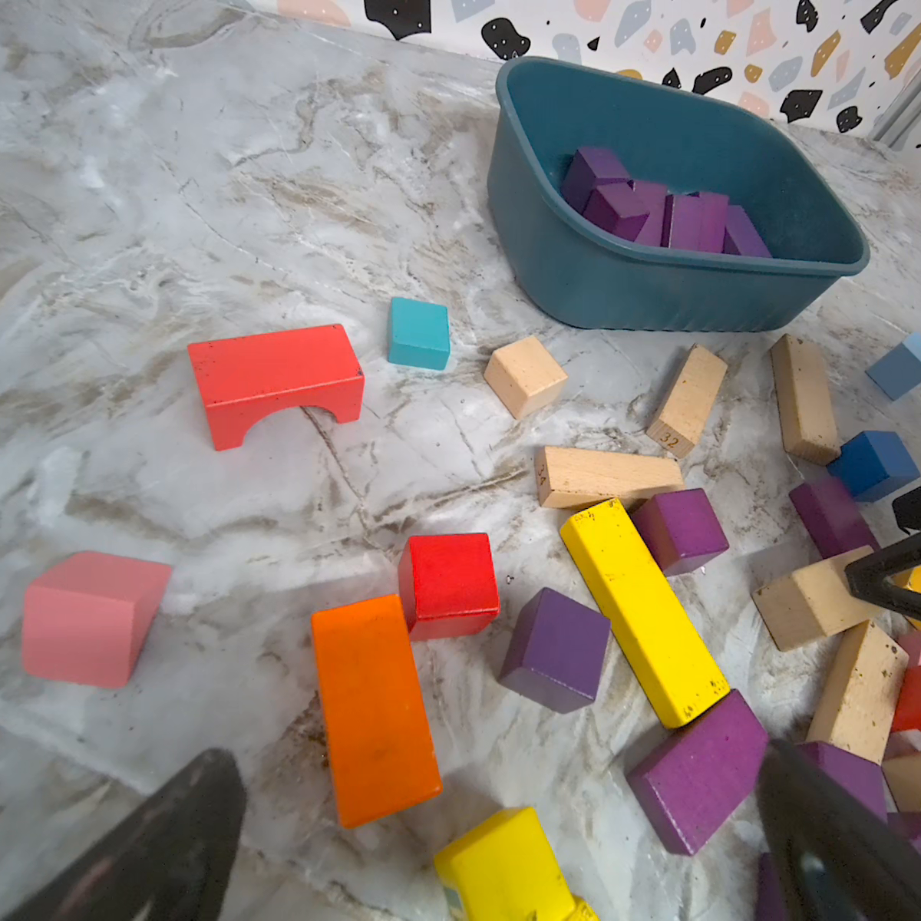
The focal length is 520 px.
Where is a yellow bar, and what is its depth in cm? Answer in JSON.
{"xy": [659, 641], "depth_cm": 21.0}
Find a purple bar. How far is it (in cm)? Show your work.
Pixel: (695, 778)
Endpoints: (650, 820), (764, 729)
Span in the image = √((764 - 650)² + (820 - 729)²) = 146 px
Physical span ≈ 5.8 cm
Distance from the camera = focal length × physical span / span in the image = 520 × 5.8 / 146 = 20.7 cm
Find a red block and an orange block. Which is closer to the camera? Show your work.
Red block: pixel (271, 372), depth ≈ 19.3 cm
Orange block: pixel (383, 756), depth ≈ 14.7 cm
Depths: 14.7 < 19.3
Answer: orange block
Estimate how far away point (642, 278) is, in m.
0.27
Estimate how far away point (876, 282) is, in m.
0.47
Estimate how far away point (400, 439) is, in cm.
23.2
